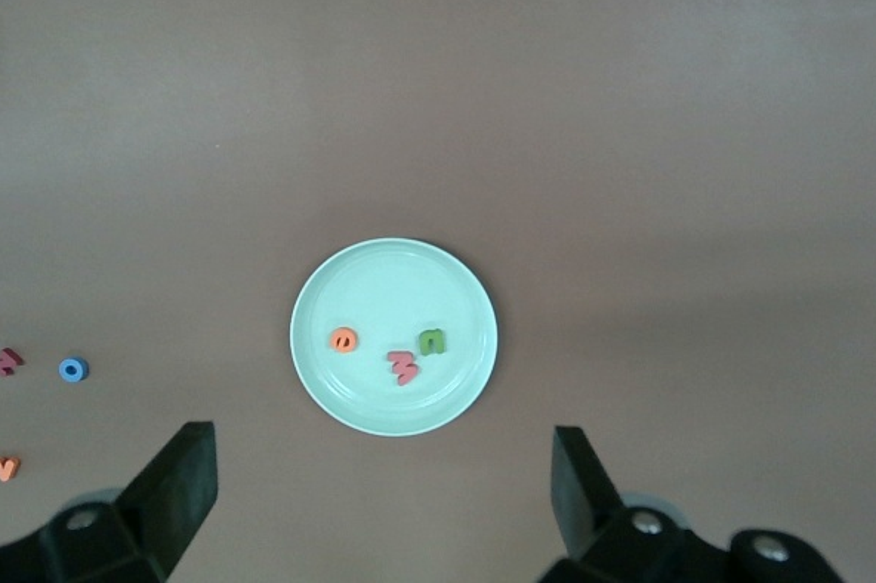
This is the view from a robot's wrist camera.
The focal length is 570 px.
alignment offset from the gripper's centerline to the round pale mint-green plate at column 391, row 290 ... 20mm to the left / 45mm down
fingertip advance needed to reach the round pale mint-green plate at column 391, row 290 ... 394mm
